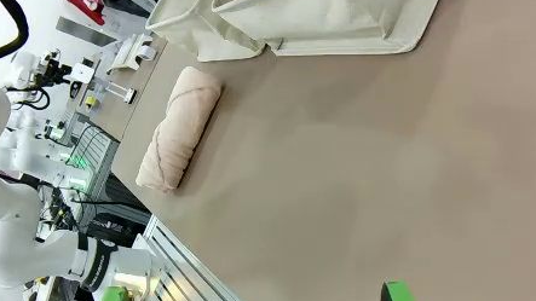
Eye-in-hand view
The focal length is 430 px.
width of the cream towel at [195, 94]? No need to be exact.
Around 3 inches
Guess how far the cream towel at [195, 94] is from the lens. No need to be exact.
Around 27 inches
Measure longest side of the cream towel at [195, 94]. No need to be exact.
Around 8 inches
